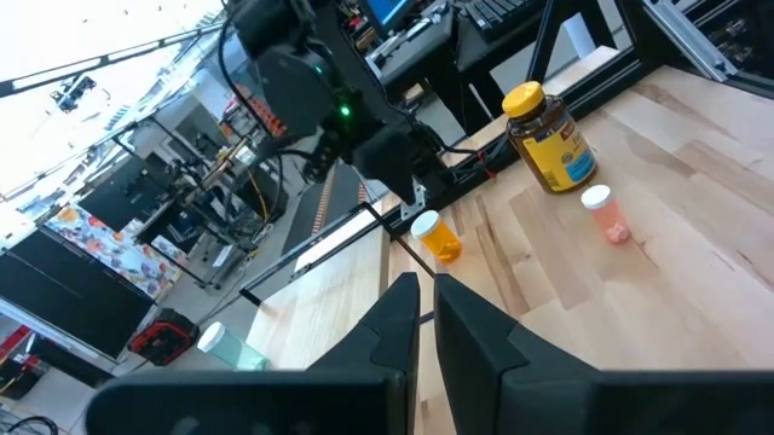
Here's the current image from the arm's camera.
Tell me the distance from the viewpoint to the yellow-capped bottle. I need it in millimeters. Just the number. 441
What's the biggest dimension of the yellow-capped bottle, in millimeters? Just the number. 137
